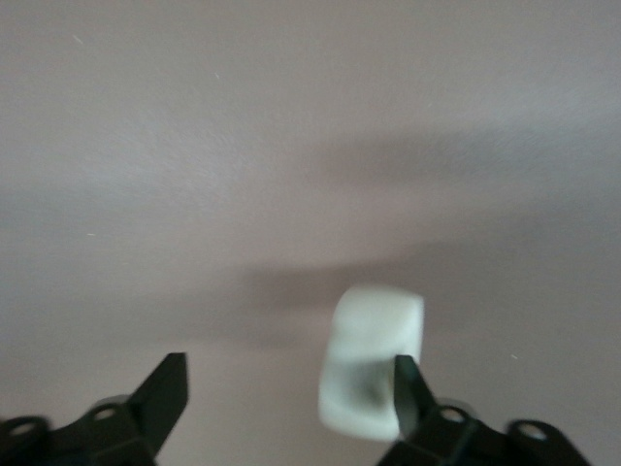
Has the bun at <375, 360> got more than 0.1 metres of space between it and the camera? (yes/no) yes
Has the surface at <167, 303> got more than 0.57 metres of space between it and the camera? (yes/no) no
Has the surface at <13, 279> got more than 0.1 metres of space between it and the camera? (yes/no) yes
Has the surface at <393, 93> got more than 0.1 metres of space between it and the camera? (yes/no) yes
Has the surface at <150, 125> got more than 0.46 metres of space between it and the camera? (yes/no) no
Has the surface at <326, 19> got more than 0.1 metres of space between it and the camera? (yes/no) yes
